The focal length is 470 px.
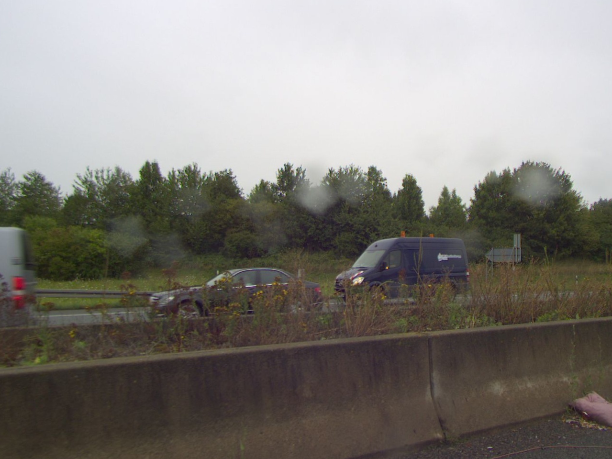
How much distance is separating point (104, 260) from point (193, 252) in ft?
4.04

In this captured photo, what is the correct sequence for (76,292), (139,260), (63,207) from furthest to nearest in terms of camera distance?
(63,207)
(139,260)
(76,292)

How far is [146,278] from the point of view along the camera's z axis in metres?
6.88

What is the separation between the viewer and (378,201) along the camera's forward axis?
54291 mm

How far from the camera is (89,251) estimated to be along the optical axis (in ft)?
22.1

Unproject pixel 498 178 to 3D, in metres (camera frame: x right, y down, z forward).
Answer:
(21.85, -5.60, 52.63)

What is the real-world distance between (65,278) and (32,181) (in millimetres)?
67098

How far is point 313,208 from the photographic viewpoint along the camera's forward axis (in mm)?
52648

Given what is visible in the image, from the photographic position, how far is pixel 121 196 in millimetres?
57418

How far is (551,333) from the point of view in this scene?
4405 mm

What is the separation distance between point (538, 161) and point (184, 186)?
4149cm

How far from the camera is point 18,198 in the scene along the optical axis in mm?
62757

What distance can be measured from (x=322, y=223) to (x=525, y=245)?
22.3 m

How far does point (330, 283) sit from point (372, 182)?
52331 millimetres

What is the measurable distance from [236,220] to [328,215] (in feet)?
35.7

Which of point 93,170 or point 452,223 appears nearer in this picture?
point 452,223

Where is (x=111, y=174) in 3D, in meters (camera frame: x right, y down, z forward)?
(-23.74, -6.40, 59.35)

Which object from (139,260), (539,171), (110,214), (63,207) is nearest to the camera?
(139,260)

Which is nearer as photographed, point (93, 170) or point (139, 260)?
point (139, 260)

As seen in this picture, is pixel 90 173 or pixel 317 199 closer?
pixel 317 199

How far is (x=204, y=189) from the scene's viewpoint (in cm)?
5558

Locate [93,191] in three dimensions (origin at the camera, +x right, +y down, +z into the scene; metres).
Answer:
(-26.02, -4.40, 59.41)

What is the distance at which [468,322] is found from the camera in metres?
5.10
